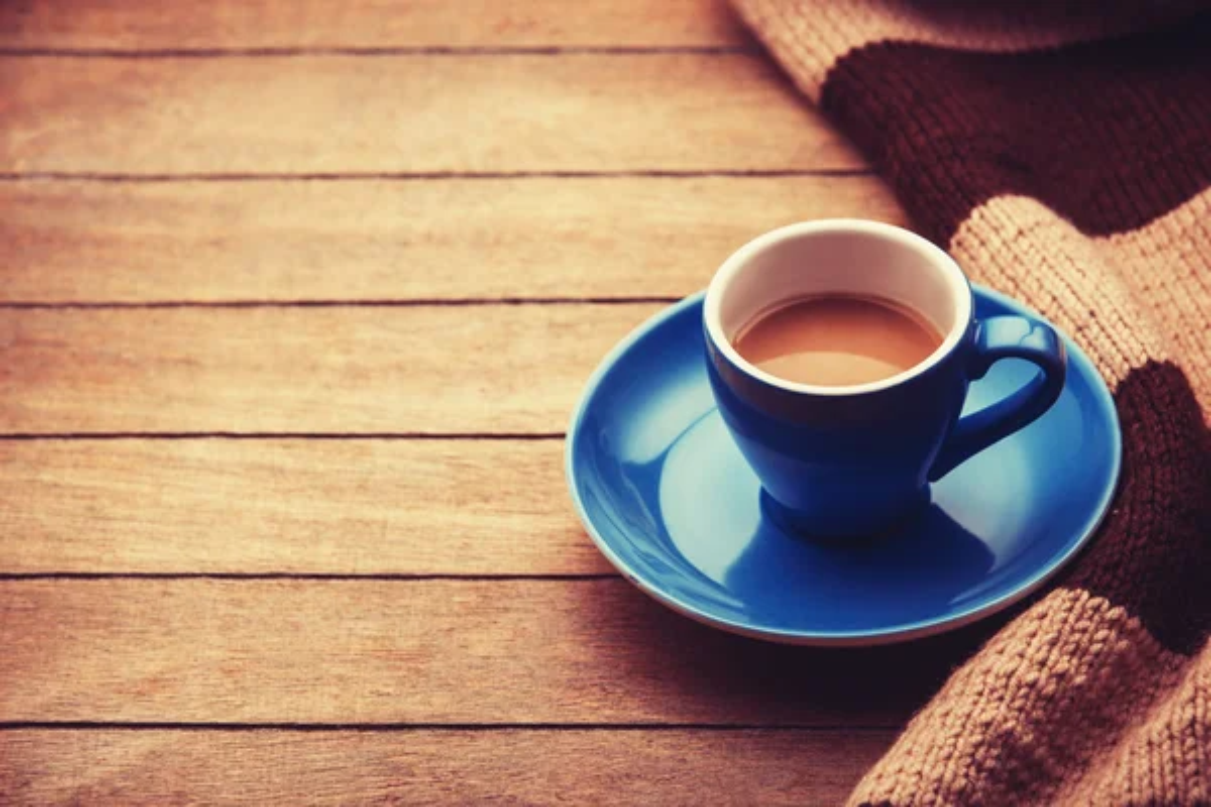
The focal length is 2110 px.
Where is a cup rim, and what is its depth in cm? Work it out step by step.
Location: (850, 228)
Endpoints: (703, 305), (969, 293)
Size in the image = √((969 − 703)² + (305 − 293)²) = 266 px
Real size ≈ 6.9 cm
Distance = focal length × real size / size in the image = 2110 × 6.9 / 266 = 54.7 cm
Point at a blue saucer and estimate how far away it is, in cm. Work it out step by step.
Location: (826, 586)
Endpoints: (568, 481), (1096, 521)
Size in the image = √((1096 − 568)² + (521 − 481)²) = 530 px
Real size ≈ 14.1 cm
Distance = focal length × real size / size in the image = 2110 × 14.1 / 530 = 56.1 cm
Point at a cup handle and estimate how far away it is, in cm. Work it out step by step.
Location: (1010, 406)
Endpoints: (935, 481), (1046, 325)
Size in the image = √((1046 − 935)² + (481 − 325)²) = 191 px
Real size ≈ 4.8 cm
Distance = focal length × real size / size in the image = 2110 × 4.8 / 191 = 53.0 cm
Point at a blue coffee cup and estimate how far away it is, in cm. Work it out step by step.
Location: (876, 418)
Endpoints: (707, 346), (1046, 410)
Size in the image = √((1046 − 707)² + (410 − 346)²) = 345 px
Real size ≈ 8.8 cm
Distance = focal length × real size / size in the image = 2110 × 8.8 / 345 = 53.8 cm
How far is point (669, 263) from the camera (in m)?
0.67
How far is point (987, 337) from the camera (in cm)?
52.9
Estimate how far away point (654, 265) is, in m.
0.67
